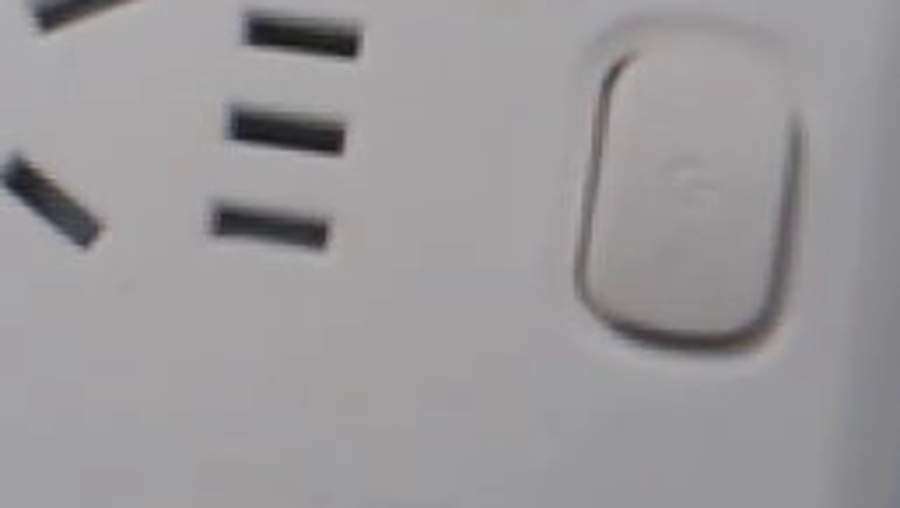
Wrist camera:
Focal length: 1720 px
Would cropping away the left half of the photo leave the switch at pixel x=695, y=173 in it?
Yes

Hooking the switch at pixel x=695, y=173 and towing it leftward across the picture would take it which way, away from the centre or toward the centre?
Toward the centre

